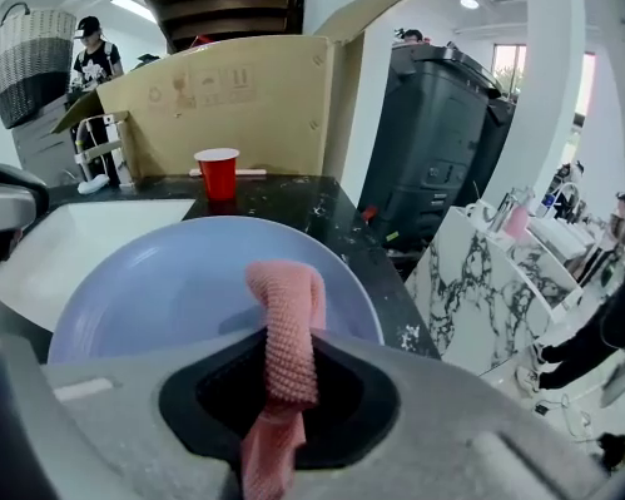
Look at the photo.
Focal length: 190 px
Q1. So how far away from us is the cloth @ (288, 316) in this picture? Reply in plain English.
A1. Maybe 8.9 centimeters.

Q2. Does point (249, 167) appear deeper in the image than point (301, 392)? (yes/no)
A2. Yes.

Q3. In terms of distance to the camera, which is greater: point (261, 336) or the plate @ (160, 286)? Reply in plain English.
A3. My answer is the plate @ (160, 286).

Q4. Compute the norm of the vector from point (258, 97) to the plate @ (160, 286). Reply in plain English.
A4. ~35.5 centimeters

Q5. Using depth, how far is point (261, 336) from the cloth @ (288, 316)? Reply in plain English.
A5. I get 1.7 centimeters.

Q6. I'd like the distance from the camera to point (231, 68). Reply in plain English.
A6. Point (231, 68) sits about 22.9 centimeters away.

